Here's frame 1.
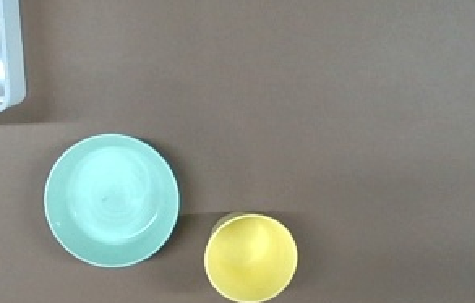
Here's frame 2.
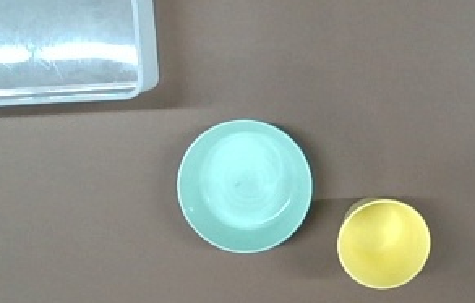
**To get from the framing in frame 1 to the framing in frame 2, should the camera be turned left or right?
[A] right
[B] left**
B

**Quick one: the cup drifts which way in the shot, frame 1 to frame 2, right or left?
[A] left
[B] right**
B

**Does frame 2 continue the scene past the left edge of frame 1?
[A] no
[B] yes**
B

